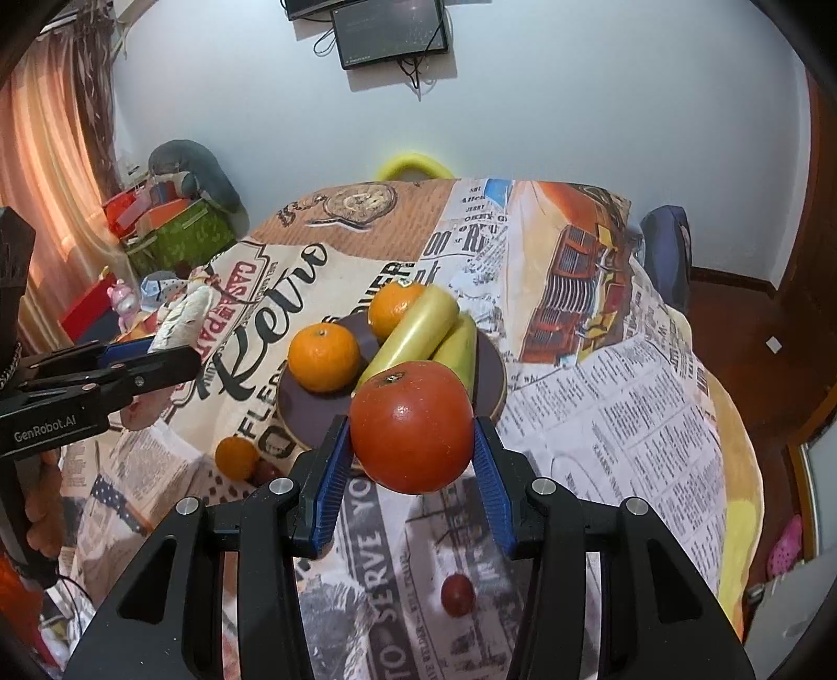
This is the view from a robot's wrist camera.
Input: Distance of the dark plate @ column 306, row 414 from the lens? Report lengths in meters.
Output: ~0.253 meters
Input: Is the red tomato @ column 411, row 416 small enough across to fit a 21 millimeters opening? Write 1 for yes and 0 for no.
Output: 0
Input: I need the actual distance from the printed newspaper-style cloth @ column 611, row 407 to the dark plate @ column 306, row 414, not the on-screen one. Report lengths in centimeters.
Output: ~24.8 centimeters
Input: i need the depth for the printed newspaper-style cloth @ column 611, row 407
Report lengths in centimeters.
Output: ~21.9 centimeters
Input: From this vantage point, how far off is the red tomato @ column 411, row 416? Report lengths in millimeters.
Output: ~99 millimeters
